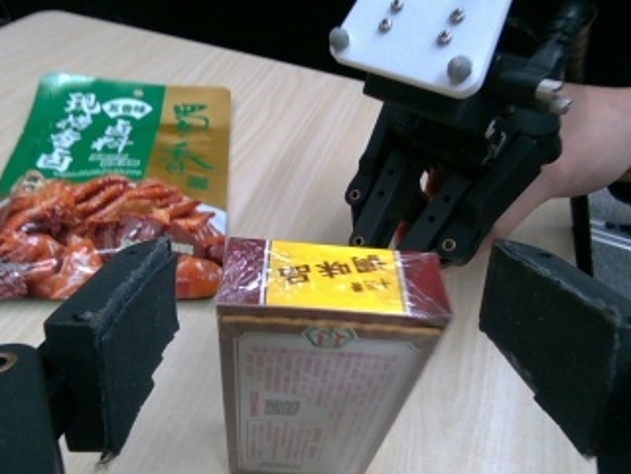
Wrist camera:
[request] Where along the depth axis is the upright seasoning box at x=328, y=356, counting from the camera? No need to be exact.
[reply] 11 cm
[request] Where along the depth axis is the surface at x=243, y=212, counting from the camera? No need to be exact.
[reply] 29 cm
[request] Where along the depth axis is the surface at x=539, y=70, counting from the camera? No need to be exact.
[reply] 14 cm
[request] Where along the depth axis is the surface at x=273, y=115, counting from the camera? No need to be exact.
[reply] 38 cm
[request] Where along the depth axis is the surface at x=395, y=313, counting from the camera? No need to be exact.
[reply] 10 cm
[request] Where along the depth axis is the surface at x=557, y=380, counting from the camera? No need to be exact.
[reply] 8 cm
